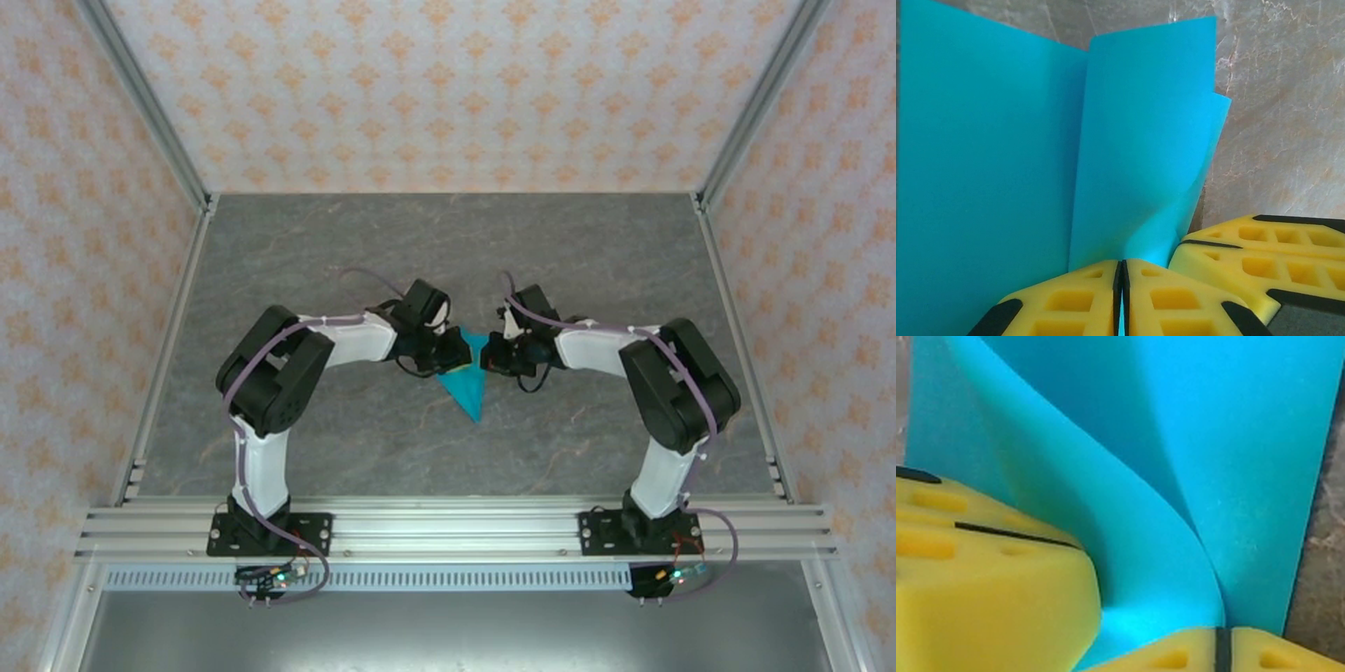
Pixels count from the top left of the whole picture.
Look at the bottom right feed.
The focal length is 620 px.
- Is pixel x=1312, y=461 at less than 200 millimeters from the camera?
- Yes.
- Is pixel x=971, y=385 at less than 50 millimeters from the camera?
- No.
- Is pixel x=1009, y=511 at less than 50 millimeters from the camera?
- No.
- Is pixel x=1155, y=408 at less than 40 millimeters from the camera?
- No.
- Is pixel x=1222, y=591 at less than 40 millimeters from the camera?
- No.
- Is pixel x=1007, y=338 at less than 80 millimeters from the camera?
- No.
